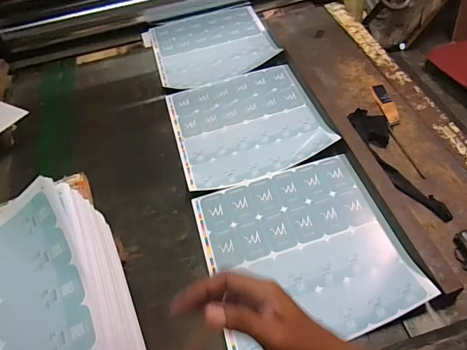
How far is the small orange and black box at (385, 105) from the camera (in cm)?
94.5
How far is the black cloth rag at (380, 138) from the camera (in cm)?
81.5
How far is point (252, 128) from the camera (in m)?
0.926
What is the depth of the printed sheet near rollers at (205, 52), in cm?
116.4
